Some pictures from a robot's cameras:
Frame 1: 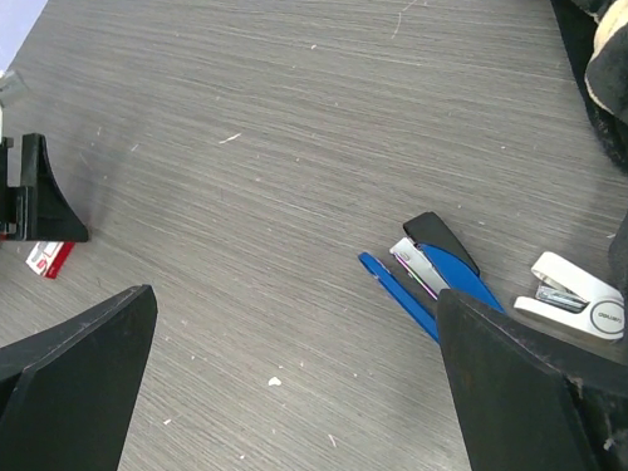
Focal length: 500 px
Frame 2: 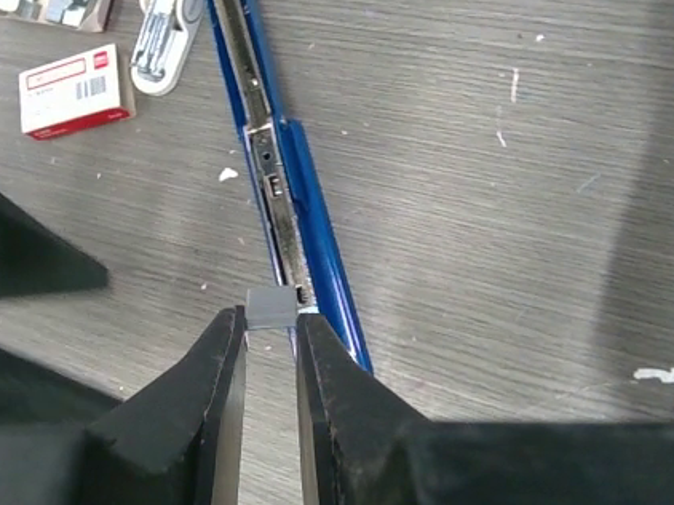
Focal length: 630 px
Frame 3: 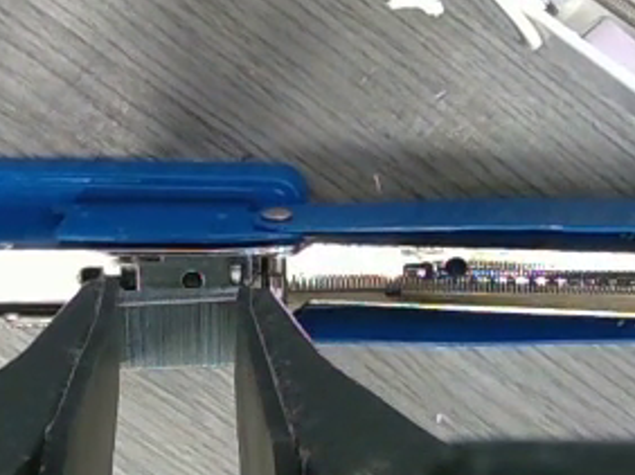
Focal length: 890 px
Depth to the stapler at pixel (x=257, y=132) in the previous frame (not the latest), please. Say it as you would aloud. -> thirty-one centimetres
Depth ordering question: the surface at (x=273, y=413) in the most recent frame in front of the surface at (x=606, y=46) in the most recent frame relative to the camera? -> yep
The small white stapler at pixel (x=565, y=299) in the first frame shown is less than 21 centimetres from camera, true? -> nope
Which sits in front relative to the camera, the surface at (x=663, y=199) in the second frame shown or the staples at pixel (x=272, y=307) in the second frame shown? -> the staples at pixel (x=272, y=307) in the second frame shown
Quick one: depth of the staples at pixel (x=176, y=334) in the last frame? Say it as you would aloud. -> fifteen centimetres
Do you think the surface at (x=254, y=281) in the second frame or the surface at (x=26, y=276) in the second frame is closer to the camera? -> the surface at (x=26, y=276) in the second frame
